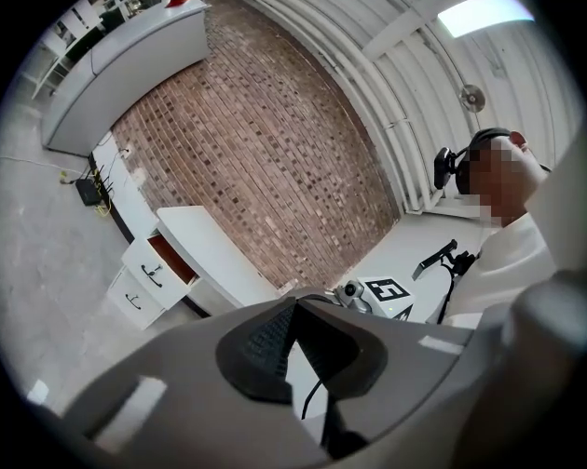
Pick the farther one: the surface at column 285, row 182 or the surface at column 361, row 190. -> The surface at column 361, row 190
The surface at column 211, row 243 is how far from the surface at column 285, row 182? In cm, please. -> About 73.5 centimetres
Distance, the surface at column 206, row 162 to the surface at column 339, row 163? In cm, please. -> About 117.0 centimetres
Compare the depth of the surface at column 206, row 162 and the surface at column 211, row 243. Which is farther? -> The surface at column 206, row 162
What is the distance between the surface at column 361, row 190 and the surface at column 371, row 246, measured point to point? In cm, please. -> About 68.6 centimetres
Would you say the surface at column 184, row 133 or the surface at column 339, row 163 is farther from the camera? -> The surface at column 339, row 163
